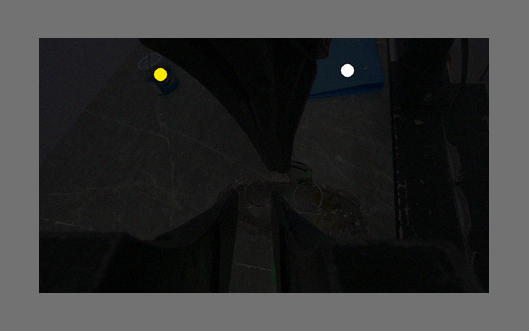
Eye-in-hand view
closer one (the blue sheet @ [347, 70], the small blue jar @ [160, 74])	blue sheet
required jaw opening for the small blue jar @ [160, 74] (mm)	59
